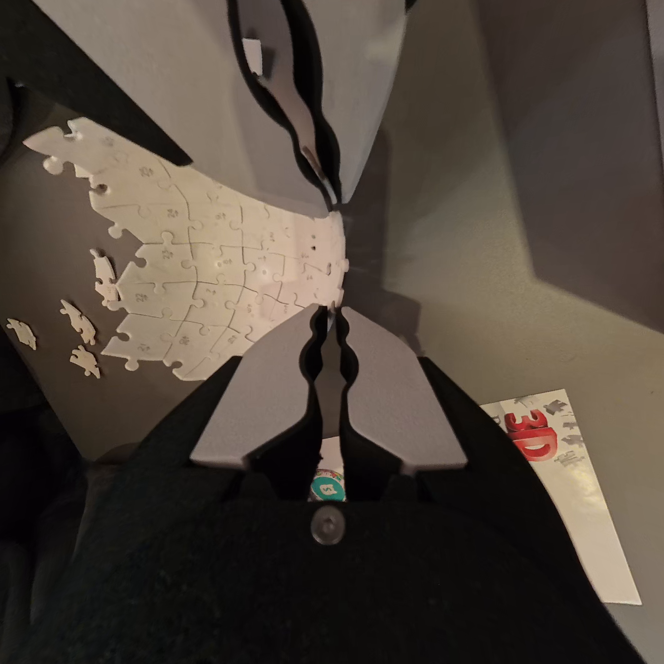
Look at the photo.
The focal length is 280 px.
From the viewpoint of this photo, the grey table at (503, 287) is 13.8 cm away.
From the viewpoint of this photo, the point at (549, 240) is 12.6 cm away.
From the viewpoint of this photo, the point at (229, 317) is 17.3 cm away.
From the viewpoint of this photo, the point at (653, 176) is 10.8 cm away.
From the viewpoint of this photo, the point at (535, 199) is 12.3 cm away.
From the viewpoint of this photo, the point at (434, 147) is 13.0 cm away.
